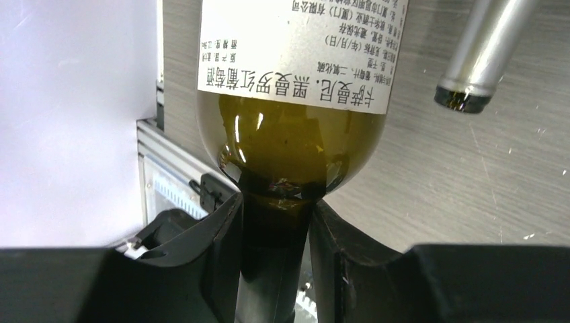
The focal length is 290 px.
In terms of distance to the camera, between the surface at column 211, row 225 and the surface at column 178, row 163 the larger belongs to the surface at column 178, row 163.
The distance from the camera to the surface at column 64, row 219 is 55 cm.
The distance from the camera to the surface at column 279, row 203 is 11 cm.
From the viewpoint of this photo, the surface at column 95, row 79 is 49 cm away.
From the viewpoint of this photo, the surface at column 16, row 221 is 49 cm away.
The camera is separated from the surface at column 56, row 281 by 3 cm.
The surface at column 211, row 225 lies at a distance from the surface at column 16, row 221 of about 59 cm.
